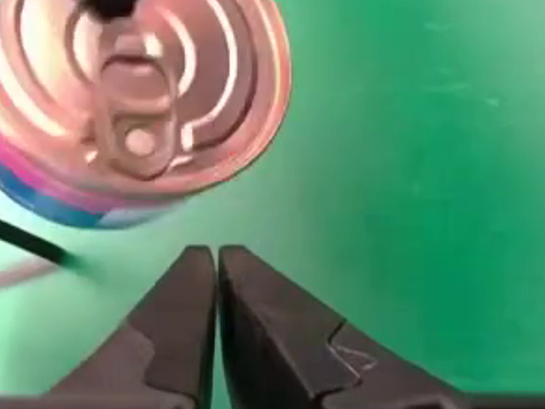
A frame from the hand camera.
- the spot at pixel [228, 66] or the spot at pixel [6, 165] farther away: the spot at pixel [228, 66]
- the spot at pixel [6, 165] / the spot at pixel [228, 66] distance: 2.4 in
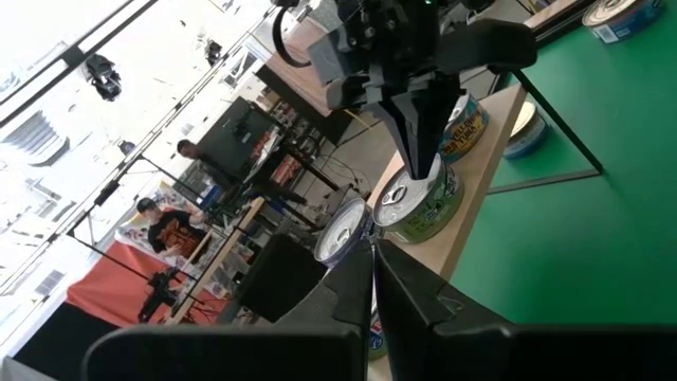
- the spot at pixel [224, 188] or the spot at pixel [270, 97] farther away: the spot at pixel [270, 97]
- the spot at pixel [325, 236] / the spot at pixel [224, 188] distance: 114.4 in
